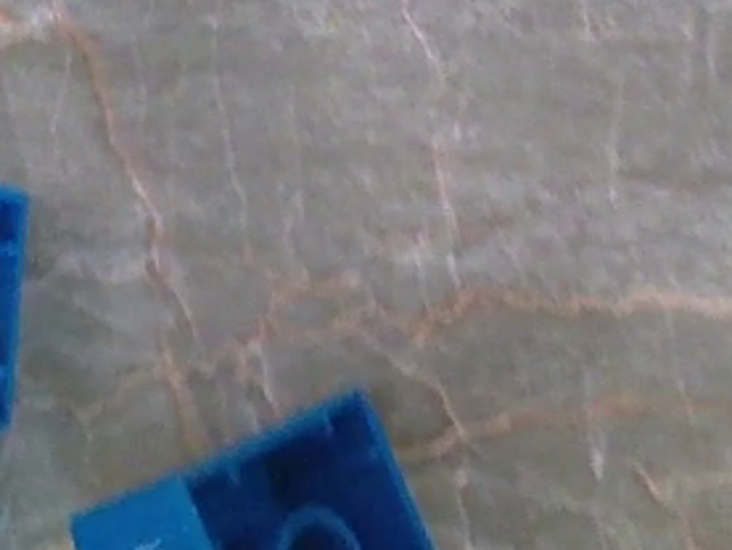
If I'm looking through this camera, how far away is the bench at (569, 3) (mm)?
Depth: 128 millimetres.
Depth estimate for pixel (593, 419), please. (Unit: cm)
Approximately 12.7 centimetres.
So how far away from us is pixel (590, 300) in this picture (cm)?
It's about 12.8 centimetres away.
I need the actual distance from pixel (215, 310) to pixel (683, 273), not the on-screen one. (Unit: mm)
About 58 millimetres.
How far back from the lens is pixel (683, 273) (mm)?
126 millimetres from the camera.
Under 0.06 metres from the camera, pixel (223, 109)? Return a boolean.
false
